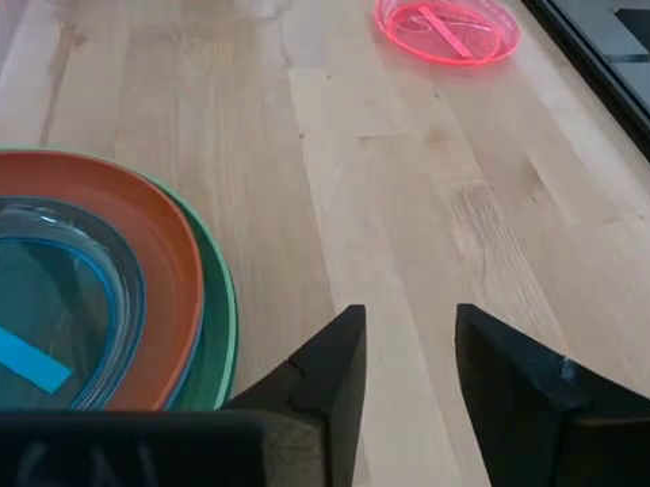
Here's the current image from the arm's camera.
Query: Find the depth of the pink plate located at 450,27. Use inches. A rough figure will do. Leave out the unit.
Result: 18
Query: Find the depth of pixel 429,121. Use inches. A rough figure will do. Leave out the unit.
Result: 15
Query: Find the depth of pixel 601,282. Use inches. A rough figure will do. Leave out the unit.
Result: 11
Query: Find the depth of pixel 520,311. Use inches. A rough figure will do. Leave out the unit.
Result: 11
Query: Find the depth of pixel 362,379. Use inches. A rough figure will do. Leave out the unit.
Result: 4
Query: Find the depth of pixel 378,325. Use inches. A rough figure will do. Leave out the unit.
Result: 10
